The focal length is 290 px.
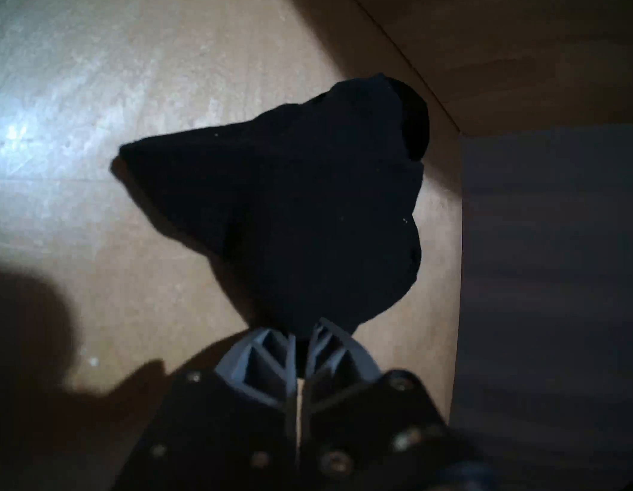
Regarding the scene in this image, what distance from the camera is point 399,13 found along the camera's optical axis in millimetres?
165

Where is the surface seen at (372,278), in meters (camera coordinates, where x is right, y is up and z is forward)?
(0.030, -0.017, 0.153)

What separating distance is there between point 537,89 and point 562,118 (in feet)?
0.291

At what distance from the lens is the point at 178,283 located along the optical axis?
3.13 inches

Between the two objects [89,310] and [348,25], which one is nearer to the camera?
[89,310]

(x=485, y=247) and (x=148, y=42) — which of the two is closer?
(x=148, y=42)

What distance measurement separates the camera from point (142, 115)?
6.9cm

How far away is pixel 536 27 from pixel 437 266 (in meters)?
0.212

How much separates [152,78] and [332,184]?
7.6 cm

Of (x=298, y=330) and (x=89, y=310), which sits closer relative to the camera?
(x=89, y=310)

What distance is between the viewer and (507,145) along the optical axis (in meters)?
0.760

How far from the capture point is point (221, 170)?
8.2 centimetres

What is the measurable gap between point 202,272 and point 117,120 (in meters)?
0.047

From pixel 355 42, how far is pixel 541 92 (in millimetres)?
212

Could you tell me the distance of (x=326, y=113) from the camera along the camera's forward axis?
0.124m

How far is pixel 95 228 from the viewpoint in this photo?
0.062 m

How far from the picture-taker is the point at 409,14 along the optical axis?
165mm

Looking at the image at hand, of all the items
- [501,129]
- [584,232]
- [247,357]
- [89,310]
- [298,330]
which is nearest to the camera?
[89,310]

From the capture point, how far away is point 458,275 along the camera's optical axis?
1.207 feet

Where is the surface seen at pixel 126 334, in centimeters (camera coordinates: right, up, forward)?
(-4.8, -2.3, 6.8)

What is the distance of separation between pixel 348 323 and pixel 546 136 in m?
0.888

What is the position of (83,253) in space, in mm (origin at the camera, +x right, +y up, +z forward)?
(-54, -2, 60)

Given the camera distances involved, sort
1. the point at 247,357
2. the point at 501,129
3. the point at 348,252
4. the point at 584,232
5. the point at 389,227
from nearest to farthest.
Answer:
the point at 247,357 < the point at 348,252 < the point at 389,227 < the point at 501,129 < the point at 584,232
